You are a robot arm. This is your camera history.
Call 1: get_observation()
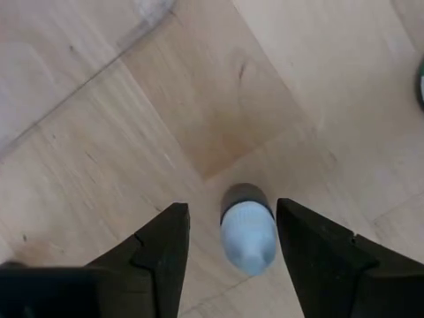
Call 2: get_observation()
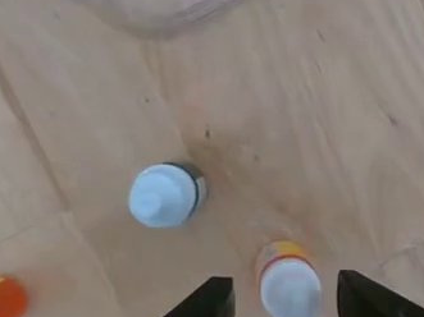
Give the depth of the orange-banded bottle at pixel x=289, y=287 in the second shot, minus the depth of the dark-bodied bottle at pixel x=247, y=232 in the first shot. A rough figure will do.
3 centimeters

